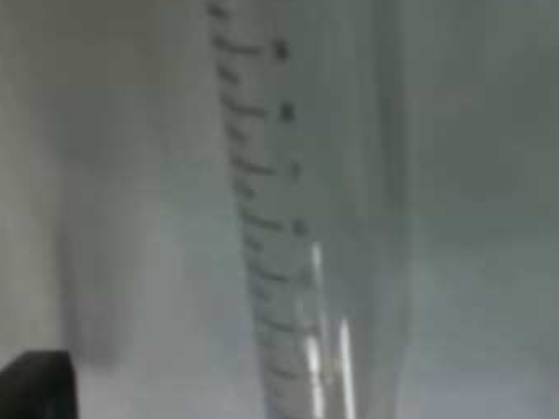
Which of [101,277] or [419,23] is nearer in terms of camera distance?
[419,23]

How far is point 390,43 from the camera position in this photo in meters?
0.10

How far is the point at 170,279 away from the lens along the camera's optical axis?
118 millimetres

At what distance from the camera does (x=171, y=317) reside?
121 mm

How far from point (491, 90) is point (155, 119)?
0.119 ft

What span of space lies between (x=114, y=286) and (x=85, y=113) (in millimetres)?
22

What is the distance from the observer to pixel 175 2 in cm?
10.2

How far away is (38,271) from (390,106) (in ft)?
0.15

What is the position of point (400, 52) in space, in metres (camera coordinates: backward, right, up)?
(-0.100, 0.012, 0.016)

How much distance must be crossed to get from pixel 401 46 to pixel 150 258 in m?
0.04

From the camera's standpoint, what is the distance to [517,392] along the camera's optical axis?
120 millimetres

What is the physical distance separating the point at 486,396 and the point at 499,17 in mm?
49

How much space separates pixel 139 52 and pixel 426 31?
0.03 m

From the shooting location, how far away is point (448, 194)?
108 millimetres

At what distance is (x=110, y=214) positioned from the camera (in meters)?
0.12

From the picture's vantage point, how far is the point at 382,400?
122 mm

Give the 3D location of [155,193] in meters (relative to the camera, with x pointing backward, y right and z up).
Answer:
(-0.113, -0.014, 0.002)

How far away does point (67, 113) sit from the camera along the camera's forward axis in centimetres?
11.0

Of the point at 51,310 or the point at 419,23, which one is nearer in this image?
the point at 419,23

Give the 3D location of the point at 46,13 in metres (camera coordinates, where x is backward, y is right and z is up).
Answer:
(-0.105, -0.024, 0.020)
